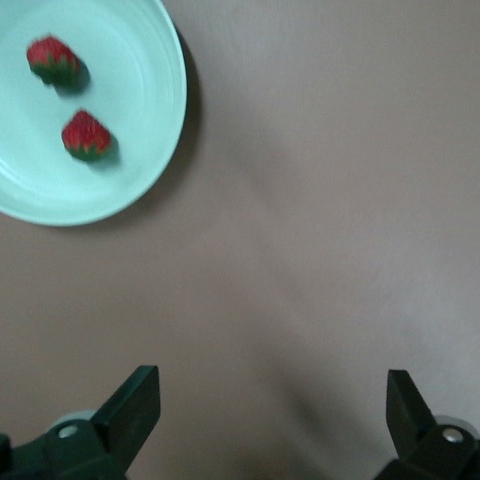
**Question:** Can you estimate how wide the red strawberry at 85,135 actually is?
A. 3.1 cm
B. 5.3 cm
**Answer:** A. 3.1 cm

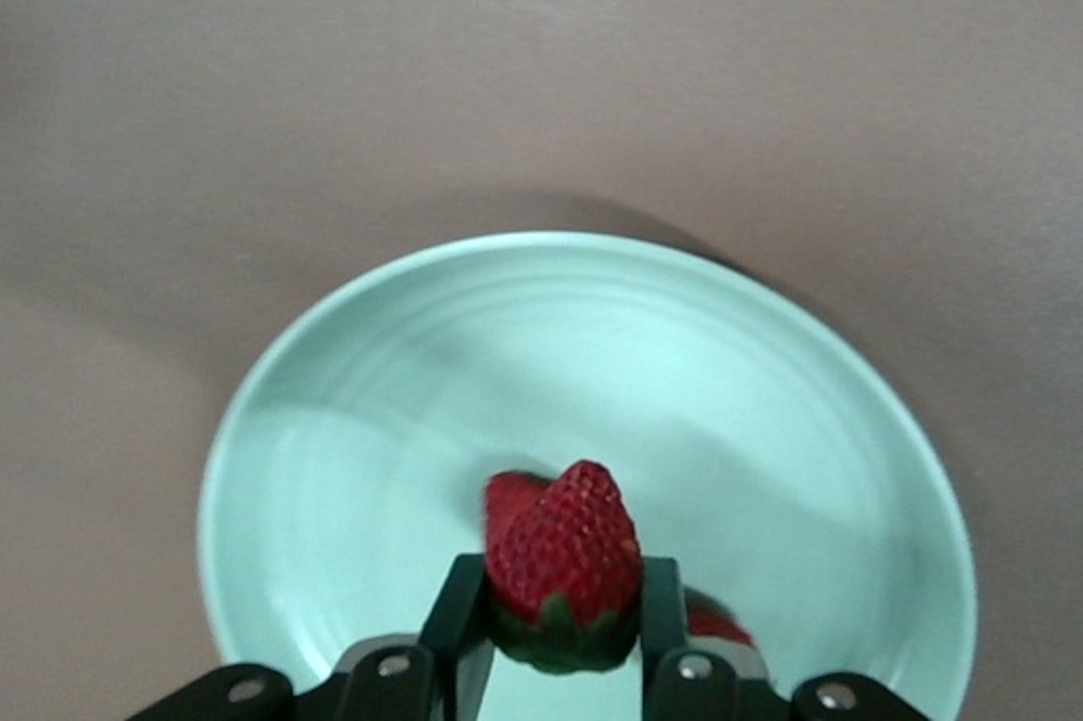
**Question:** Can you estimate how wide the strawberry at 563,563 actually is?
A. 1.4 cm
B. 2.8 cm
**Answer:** B. 2.8 cm

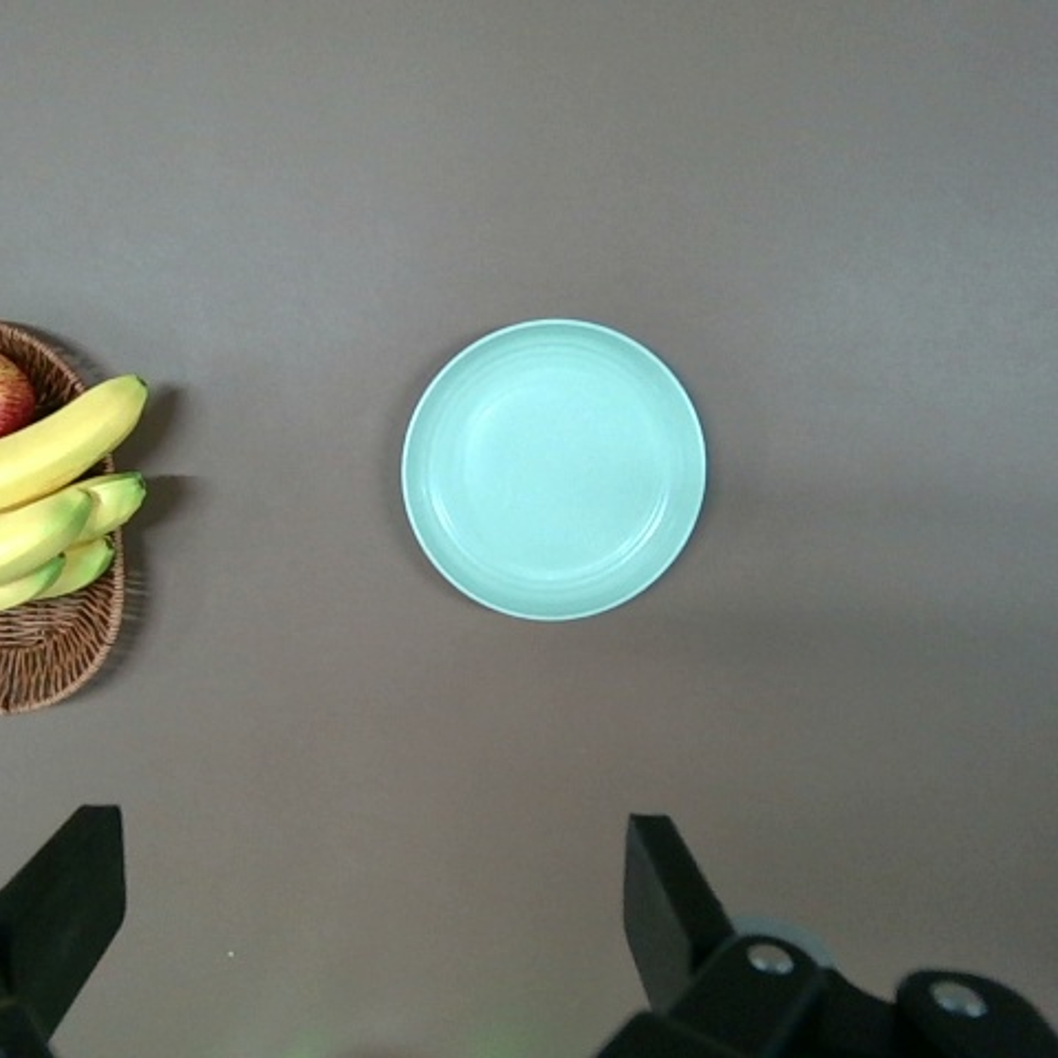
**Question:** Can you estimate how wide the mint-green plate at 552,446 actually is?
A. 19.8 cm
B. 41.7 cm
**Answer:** A. 19.8 cm

